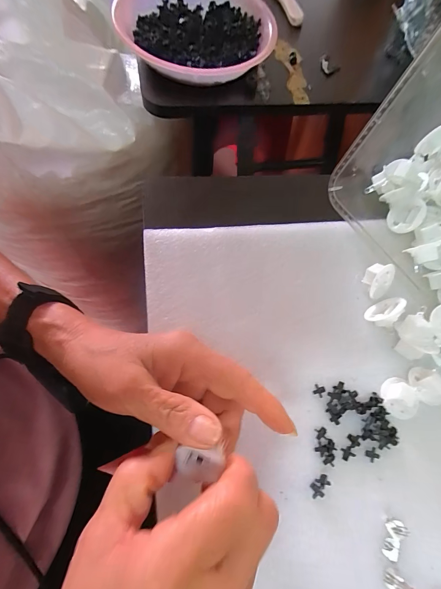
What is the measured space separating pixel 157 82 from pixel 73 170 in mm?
151

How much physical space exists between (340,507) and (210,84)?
1.462 ft

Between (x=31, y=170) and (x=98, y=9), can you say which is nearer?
(x=31, y=170)

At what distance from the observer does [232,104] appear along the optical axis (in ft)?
1.29

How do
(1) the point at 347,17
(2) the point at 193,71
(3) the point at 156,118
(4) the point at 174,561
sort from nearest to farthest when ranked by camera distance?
(4) the point at 174,561 < (2) the point at 193,71 < (3) the point at 156,118 < (1) the point at 347,17

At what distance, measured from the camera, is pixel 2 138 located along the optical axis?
1.095 ft

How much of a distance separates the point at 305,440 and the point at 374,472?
0.180ft

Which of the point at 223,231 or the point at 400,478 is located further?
the point at 223,231

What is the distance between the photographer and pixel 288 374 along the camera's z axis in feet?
0.77

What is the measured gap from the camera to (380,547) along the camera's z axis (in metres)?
0.19

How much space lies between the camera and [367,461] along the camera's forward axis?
21.3cm

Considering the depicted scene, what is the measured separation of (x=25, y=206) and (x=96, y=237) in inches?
4.61

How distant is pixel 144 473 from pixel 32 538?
0.21 meters

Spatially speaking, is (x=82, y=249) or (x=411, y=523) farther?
(x=82, y=249)

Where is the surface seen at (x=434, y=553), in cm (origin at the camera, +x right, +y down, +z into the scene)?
(15.0, 18.2, 19.1)

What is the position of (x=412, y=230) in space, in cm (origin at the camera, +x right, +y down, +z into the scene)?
(17.8, -5.7, 28.0)

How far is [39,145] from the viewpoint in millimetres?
351

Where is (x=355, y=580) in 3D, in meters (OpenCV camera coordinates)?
(0.090, 0.191, 0.181)

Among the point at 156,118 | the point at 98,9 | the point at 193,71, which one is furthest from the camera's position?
the point at 98,9

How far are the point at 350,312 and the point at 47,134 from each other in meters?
0.38

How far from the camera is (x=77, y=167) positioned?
0.37m

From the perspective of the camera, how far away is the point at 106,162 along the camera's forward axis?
388mm

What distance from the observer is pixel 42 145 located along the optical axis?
13.89 inches
